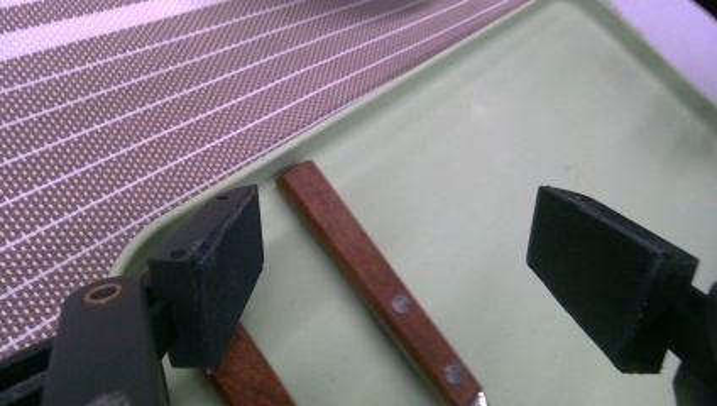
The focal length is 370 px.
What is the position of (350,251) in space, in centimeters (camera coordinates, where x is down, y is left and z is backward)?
(1.7, 0.3, -12.8)

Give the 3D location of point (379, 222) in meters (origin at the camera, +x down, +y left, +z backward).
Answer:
(0.008, -0.008, -0.148)

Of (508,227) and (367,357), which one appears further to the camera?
(508,227)

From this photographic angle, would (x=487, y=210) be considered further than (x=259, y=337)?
Yes

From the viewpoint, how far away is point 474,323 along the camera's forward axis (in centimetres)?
14.3

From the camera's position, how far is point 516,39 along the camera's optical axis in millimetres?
240

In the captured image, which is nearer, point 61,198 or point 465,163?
point 61,198

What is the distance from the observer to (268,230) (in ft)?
0.428

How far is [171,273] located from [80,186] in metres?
0.081

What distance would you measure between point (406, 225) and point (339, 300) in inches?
1.68

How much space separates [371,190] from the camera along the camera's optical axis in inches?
6.00

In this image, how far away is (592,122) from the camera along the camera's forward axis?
0.759 feet

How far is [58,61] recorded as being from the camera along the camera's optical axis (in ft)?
0.438

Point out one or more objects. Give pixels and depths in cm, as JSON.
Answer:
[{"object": "fork handle", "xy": [372, 276], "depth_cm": 12.7}, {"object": "knife handle", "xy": [247, 374], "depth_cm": 10.0}]

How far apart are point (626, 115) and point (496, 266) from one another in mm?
176

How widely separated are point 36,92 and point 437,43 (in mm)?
190

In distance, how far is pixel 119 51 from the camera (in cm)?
14.4

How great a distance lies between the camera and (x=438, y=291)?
0.144 meters
